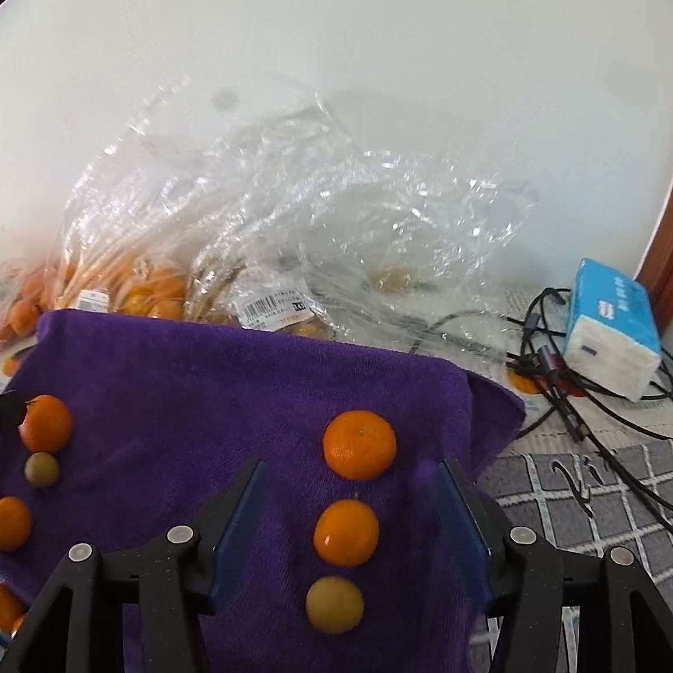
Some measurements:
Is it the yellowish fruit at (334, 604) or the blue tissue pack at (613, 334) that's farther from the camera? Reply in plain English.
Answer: Out of the yellowish fruit at (334, 604) and the blue tissue pack at (613, 334), the one further from the camera is the blue tissue pack.
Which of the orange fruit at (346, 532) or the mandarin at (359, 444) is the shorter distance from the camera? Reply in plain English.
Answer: Looking at the orange fruit at (346, 532) and the mandarin at (359, 444), the camera sits closer to the orange fruit.
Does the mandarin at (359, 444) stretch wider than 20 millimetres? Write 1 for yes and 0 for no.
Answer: 1
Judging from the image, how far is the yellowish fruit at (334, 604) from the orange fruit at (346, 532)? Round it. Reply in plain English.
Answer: Between the yellowish fruit at (334, 604) and the orange fruit at (346, 532), the distance is 3 centimetres.
